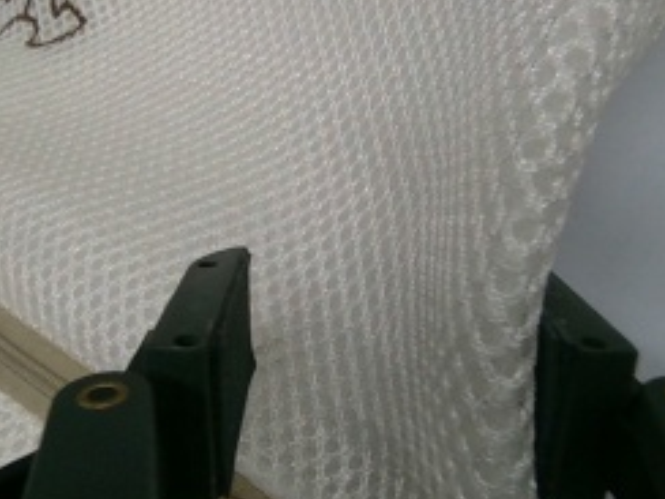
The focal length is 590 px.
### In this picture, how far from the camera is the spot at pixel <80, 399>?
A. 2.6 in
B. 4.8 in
A

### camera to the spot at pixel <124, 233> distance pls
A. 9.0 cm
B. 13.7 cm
B

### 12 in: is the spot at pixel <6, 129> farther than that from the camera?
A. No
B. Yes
A

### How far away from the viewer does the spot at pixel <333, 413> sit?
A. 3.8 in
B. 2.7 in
A

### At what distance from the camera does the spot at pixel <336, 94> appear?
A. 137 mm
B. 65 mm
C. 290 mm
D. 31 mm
A

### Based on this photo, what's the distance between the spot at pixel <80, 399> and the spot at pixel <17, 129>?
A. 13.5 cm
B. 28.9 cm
A

